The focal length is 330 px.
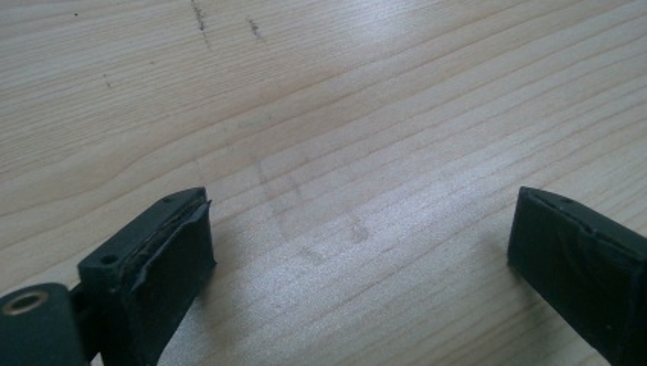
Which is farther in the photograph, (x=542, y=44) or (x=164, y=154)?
(x=542, y=44)

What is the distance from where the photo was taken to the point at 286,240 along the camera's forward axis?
0.342 feet

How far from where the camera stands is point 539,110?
0.411 feet

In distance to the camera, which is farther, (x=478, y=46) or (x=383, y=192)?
(x=478, y=46)

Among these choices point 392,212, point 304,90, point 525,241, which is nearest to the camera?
point 525,241

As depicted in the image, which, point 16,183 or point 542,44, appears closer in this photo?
point 16,183

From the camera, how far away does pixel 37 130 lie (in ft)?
0.405

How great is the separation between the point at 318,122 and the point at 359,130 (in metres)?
0.015

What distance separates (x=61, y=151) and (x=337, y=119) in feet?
0.332

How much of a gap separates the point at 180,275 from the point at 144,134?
0.235 ft

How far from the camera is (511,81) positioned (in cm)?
13.1

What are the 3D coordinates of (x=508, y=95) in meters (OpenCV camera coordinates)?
(0.072, -0.034, 0.128)

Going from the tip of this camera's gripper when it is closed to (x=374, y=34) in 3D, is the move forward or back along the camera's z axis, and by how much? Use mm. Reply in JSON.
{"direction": "forward", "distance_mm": 29}

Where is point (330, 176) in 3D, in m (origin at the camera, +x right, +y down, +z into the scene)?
(0.002, -0.002, 0.113)

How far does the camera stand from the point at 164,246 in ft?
0.215

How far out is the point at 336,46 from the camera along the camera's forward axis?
0.140 metres

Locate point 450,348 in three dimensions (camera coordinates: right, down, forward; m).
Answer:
(0.035, 0.045, 0.090)

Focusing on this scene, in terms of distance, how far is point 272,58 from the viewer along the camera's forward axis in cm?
13.7

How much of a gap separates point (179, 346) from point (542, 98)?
152 mm

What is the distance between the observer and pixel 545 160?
11.6 cm

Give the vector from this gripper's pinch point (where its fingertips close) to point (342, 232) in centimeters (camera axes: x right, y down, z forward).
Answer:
(-0.4, 0.8, -0.9)

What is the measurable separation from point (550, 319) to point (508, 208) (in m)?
0.034

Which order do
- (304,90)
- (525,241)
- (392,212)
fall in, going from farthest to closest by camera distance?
(304,90)
(392,212)
(525,241)

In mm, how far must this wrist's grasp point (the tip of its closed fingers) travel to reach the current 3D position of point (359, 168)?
13

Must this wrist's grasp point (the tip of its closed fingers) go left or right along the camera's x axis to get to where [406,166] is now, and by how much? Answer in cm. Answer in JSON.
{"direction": "right", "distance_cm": 1.9}

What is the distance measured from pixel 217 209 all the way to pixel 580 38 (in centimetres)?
16.5

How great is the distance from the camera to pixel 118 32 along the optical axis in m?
0.146
